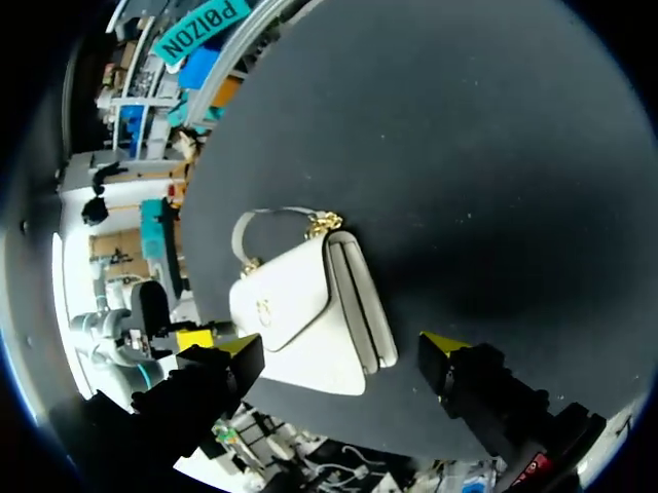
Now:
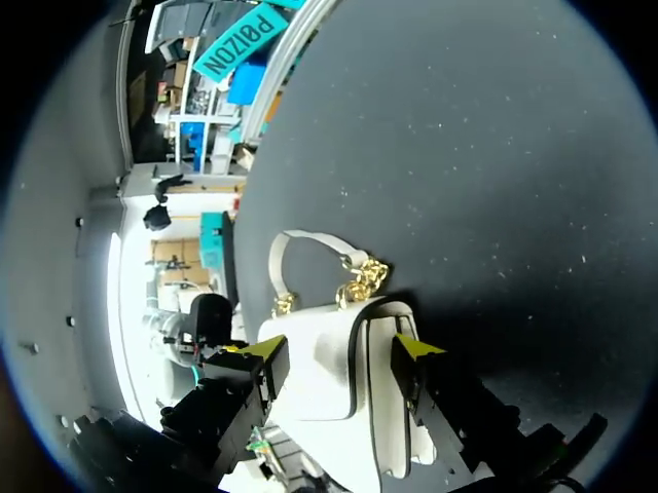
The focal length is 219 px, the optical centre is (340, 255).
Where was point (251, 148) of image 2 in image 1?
[188, 131]
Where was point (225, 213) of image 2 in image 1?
[164, 199]
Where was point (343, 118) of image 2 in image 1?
[307, 118]
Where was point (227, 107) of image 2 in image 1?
[169, 88]
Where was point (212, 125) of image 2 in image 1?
[151, 108]
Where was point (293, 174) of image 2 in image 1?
[255, 159]
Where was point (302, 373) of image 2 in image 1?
[291, 305]
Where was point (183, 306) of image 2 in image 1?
[127, 301]
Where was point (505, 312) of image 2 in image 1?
[421, 246]
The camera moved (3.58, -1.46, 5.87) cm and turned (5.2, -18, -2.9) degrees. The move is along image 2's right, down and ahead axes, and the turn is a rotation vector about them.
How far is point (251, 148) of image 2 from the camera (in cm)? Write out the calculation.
In image 1: (188, 131)
Lens distortion: too large to triangulate
Depth ≈ 233.7 cm
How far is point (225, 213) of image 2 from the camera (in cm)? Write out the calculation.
In image 1: (164, 199)
Lens distortion: too large to triangulate
Depth ≈ 137.9 cm
